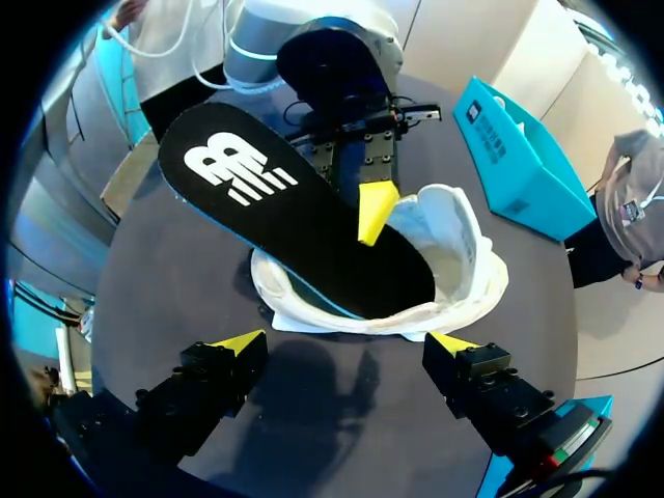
Depth estimate for point 356,343, please. In mm, please.
218

How much distance separates the camera from point 260,174? In mm, please.
88

between point 419,183 and point 450,111 which is further from camera
point 450,111

What depth would a depth sensor at the camera report for point 317,285? In mm, please.
115

How long would a straight line from point 419,183 to point 317,285 be? In mm, please.
280

So how far away from us is point 380,352 in this picture? In mm, please.
218

Where along the depth axis is point 250,311, counting from the camera? In mm, please.
213

